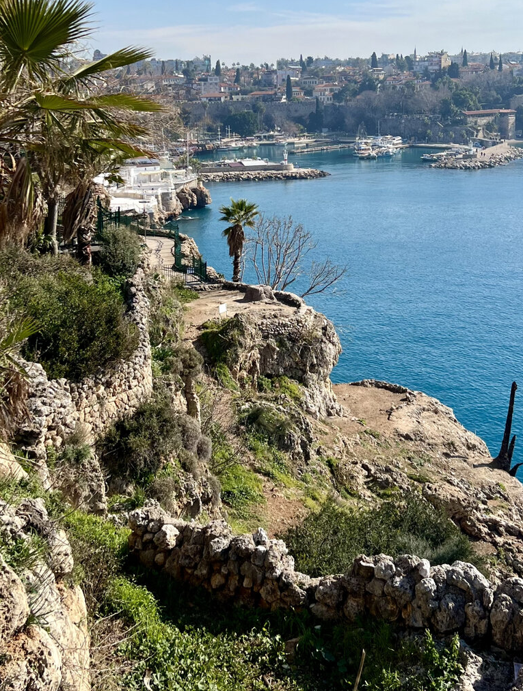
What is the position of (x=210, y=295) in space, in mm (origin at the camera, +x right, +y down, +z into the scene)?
(-2026, -1958, 27658)

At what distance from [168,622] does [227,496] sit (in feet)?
23.8

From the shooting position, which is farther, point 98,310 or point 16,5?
point 98,310

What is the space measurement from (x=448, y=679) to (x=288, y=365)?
55.4 feet

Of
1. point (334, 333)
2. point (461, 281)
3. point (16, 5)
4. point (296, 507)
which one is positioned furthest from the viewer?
point (461, 281)

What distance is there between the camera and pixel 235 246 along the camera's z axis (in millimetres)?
33594

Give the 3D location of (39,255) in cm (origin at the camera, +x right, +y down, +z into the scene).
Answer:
(-476, -195, 1499)

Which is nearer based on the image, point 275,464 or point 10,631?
point 10,631

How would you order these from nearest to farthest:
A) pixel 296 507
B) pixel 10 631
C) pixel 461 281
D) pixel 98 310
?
pixel 10 631, pixel 98 310, pixel 296 507, pixel 461 281

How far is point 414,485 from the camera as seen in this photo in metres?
22.4

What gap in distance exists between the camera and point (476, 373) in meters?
39.2

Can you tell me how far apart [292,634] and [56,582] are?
321 centimetres

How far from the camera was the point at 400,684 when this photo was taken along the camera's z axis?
291 inches

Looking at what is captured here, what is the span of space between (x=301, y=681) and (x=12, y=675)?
145 inches

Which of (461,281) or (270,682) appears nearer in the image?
(270,682)

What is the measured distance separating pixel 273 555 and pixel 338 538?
11.6ft

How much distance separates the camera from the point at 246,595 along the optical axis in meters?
8.81

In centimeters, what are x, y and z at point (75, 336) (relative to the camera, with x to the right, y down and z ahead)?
(-300, -14, 1127)

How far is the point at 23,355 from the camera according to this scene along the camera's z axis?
34.1ft

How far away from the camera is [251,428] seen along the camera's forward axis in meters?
19.3

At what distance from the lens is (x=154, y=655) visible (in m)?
7.37

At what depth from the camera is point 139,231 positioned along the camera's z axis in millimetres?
30919

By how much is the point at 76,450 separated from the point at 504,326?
41387 millimetres
